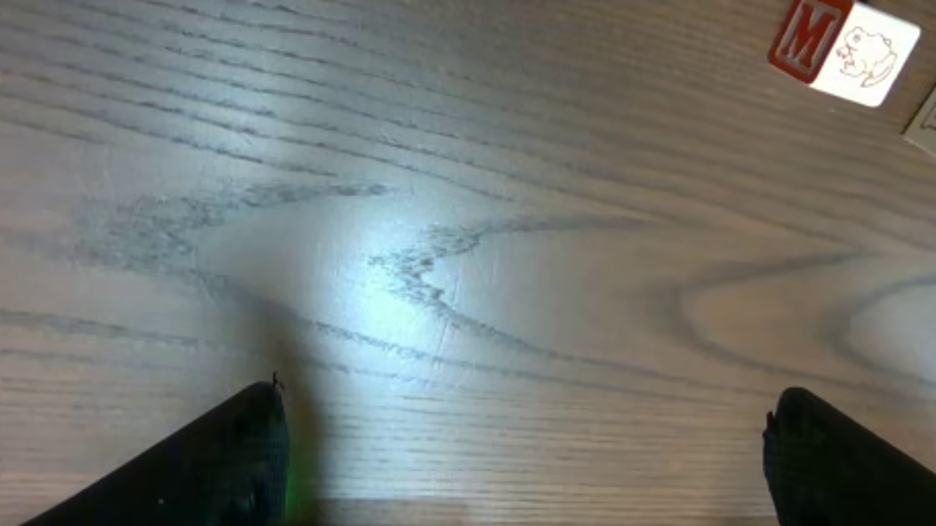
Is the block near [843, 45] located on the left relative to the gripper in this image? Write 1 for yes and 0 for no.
0
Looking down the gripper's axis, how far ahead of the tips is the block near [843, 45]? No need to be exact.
14 cm
